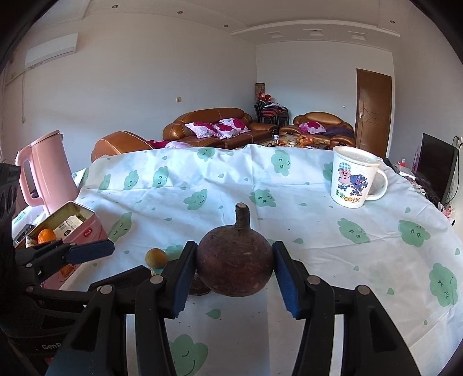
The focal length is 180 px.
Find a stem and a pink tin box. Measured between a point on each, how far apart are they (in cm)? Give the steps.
Stem: pixel (242, 209), depth ≈ 10.2 cm
Pink tin box: pixel (90, 230), depth ≈ 20.1 cm
Gap in the image plane ≈ 22.5 cm
Depth gap = 20.1 - 10.2 = 9.9 cm
Distance = √(gap in the image plane² + depth gap²) = √(22.5² + 9.9²) = 24.6 cm
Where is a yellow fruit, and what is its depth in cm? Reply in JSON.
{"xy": [156, 259], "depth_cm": 18.3}
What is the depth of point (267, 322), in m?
0.13
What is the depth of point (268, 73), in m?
3.71
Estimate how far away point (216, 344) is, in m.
0.11
